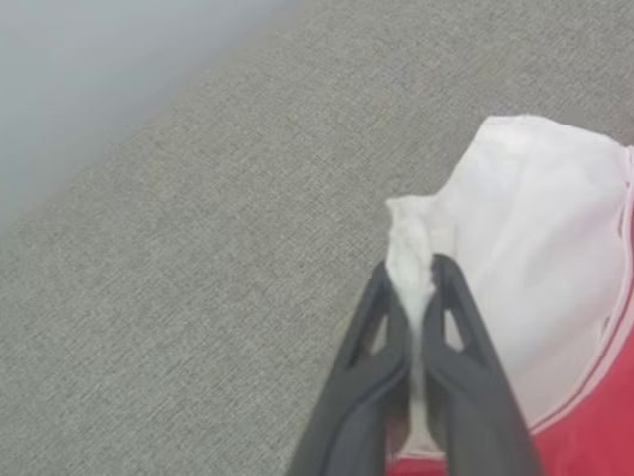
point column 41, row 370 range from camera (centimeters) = 29.8
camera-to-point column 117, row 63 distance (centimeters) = 48.8
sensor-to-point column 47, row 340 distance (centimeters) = 30.5
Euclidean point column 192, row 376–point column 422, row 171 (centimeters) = 13.9
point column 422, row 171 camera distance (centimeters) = 28.5
